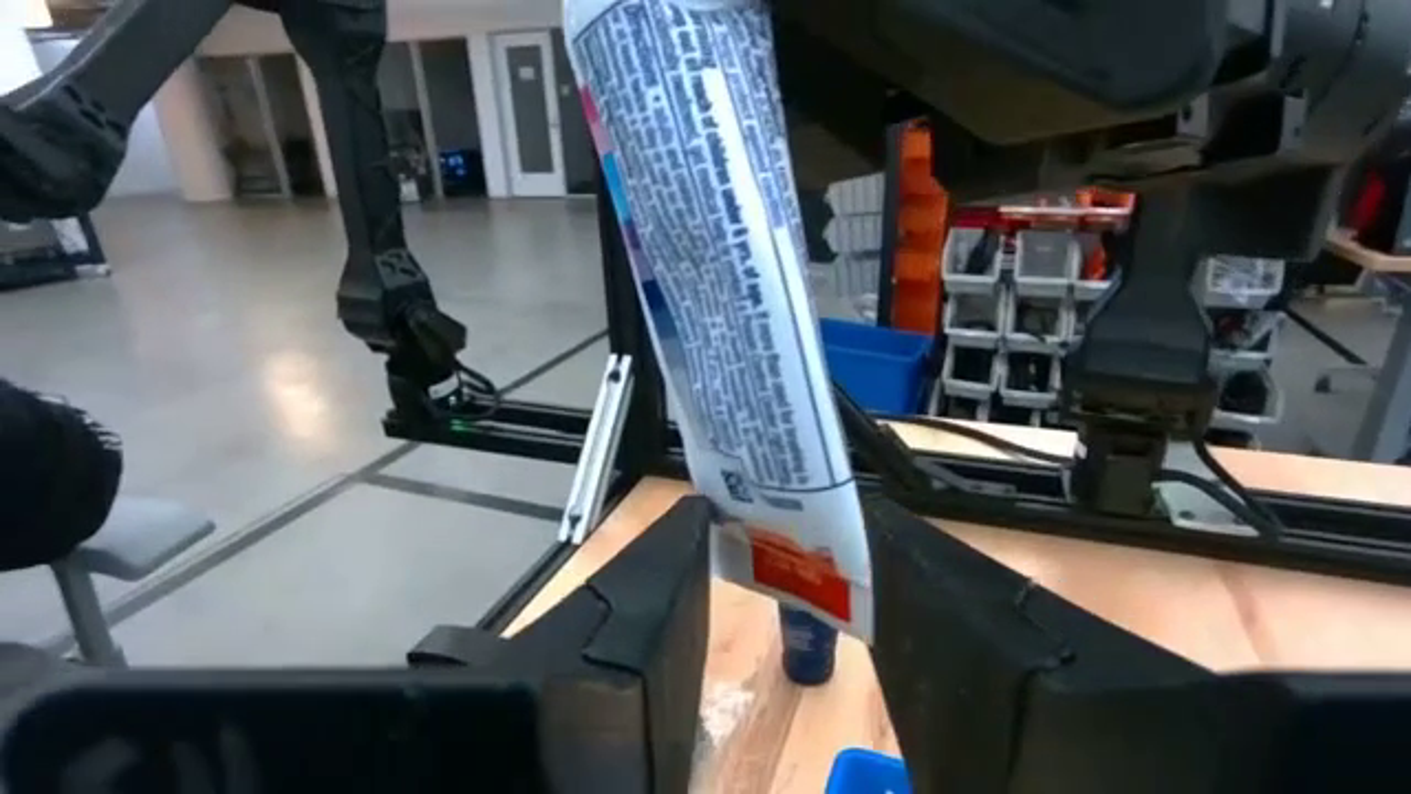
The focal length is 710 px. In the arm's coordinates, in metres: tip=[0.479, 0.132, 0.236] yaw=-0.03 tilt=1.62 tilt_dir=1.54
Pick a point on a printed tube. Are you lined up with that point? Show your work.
Printed tube: pixel (717, 312)
Spot straight below the gripper: (777, 519)
Gap right in the picture ≈ -0.009 m
Gap up in the picture ≈ -0.004 m
Picture right, in the arm's axes = (cos(yaw), sin(yaw)) = (cos(-0.03), sin(-0.03)) = (1.000, -0.030)
Picture up, in the arm's axes = (-sin(yaw), cos(yaw)) = (0.030, 1.000)
Move = gap right * picture right + gap up * picture up = -0.009 * (1.000, -0.030) + (-0.004) * (0.030, 1.000) = (-0.009, -0.004) m
Goal = tip + move = (0.479, 0.132) + (-0.009, -0.004) = (0.470, 0.128) m
Length of the move = sqrt((-0.009)^2 + (-0.004)^2) = 0.010 m
Lined up (within 0.02 m)? 0.010 < 0.02, so yes
